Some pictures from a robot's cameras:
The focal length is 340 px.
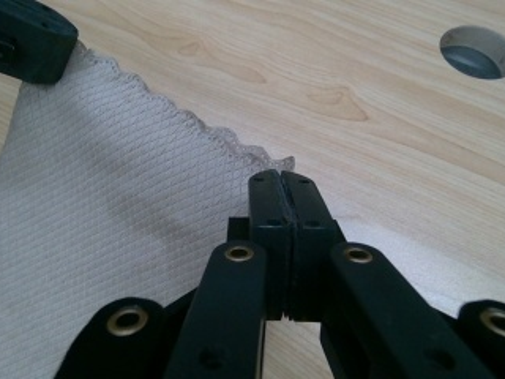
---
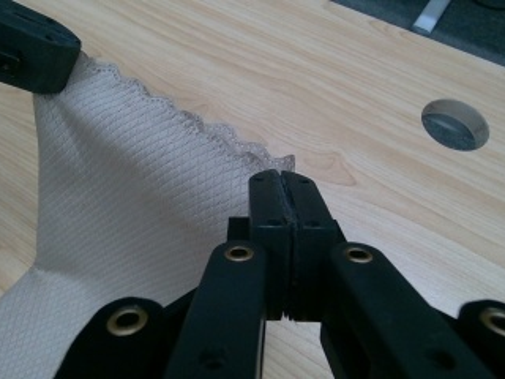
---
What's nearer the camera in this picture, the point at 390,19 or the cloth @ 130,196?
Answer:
the cloth @ 130,196
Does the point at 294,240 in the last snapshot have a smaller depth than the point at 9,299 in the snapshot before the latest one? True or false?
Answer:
true
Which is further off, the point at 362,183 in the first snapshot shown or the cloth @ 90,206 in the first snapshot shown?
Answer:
the point at 362,183 in the first snapshot shown
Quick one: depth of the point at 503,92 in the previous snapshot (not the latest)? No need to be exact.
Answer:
213 millimeters
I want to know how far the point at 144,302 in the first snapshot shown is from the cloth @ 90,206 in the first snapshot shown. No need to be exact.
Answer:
75 millimeters
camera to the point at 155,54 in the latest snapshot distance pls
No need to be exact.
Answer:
288 millimeters
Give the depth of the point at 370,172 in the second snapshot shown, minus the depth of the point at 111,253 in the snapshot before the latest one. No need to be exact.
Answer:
111 millimeters
